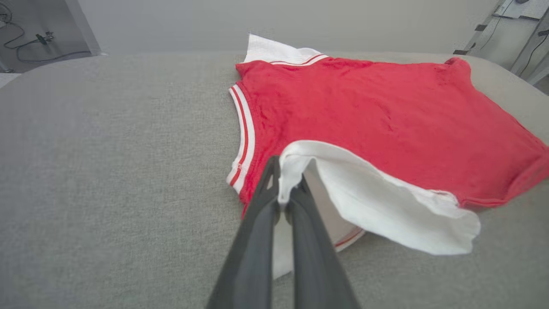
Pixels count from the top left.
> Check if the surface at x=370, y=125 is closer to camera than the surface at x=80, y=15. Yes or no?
Yes.
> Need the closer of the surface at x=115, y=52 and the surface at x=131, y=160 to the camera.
the surface at x=131, y=160
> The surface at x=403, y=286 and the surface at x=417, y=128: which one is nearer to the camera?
The surface at x=403, y=286, it seems.
